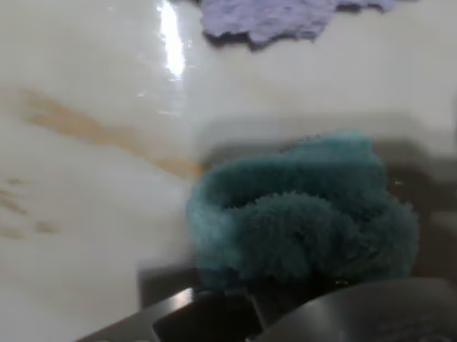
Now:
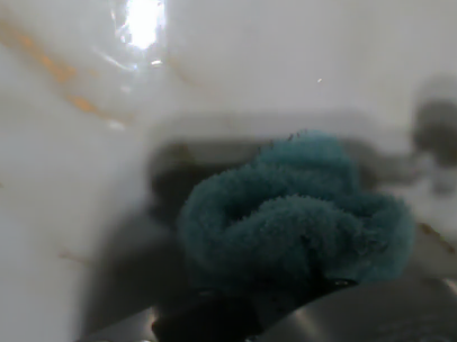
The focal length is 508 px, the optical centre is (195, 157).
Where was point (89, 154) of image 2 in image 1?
hidden
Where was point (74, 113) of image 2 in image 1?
hidden
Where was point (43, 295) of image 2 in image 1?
out of view
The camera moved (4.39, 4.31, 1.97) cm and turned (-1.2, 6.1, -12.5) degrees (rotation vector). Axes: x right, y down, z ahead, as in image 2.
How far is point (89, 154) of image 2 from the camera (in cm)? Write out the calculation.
Same point in image 1: hidden, so can't triangulate
Estimated depth ≈ 20.9 cm
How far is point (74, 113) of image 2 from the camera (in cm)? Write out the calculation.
Same point in image 1: hidden, so can't triangulate
Estimated depth ≈ 20.6 cm
